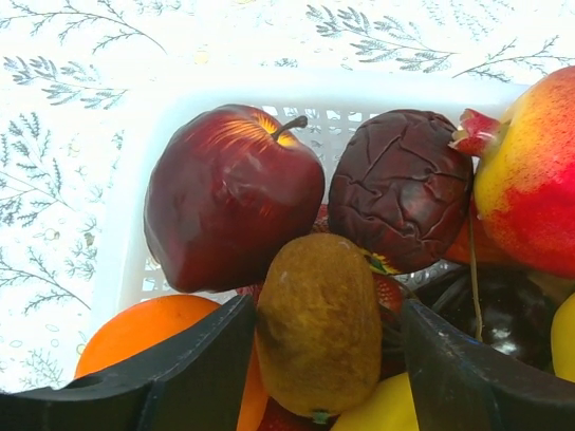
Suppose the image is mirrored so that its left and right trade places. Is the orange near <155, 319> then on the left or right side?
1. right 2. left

1.

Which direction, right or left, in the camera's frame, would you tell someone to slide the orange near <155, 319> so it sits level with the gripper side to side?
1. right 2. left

1.

